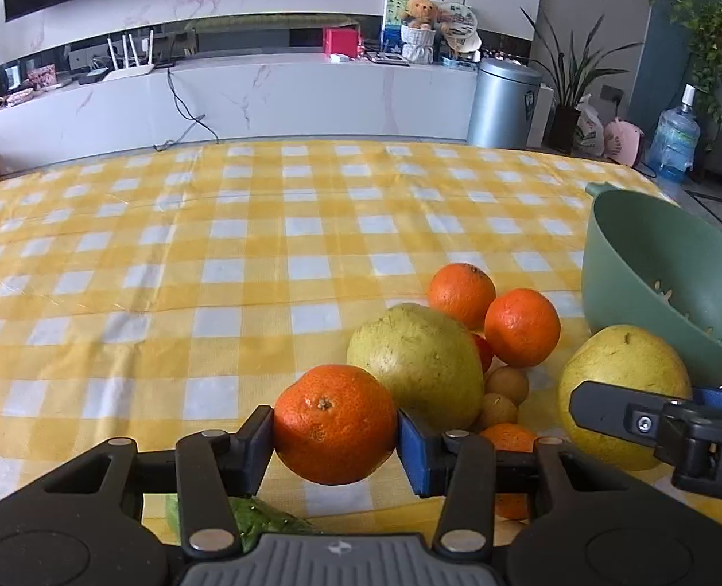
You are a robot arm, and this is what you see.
**Question:** Give the depth of the spot at column 597, row 214 relative to the camera.
**Answer:** Somewhere near 0.27 metres.

**Question:** What depth would a depth sensor at the camera report for the spot at column 563, row 12?
**Answer:** Roughly 1.64 metres from the viewpoint.

**Question:** Which object lies further away from the lens, the spot at column 73, row 35 or the spot at column 493, row 405?
**Answer:** the spot at column 73, row 35

**Question:** Please estimate how far the spot at column 563, row 12 lies from the spot at column 1, row 148.
**Answer:** Around 2.73 metres, point to point.

**Question:** What is the distance between the camera and the spot at column 388, row 71?
**Answer:** About 1.53 metres from the camera.

**Question:** Tell me the distance between the camera and the spot at column 573, row 127.
**Answer:** About 1.82 metres from the camera.

**Question:** At what distance from the camera does the spot at column 1, row 148 appear?
**Answer:** Somewhere near 1.30 metres.

**Question:** dist the spot at column 73, row 35 to the spot at column 493, row 405?
**Answer:** Just about 2.10 metres.

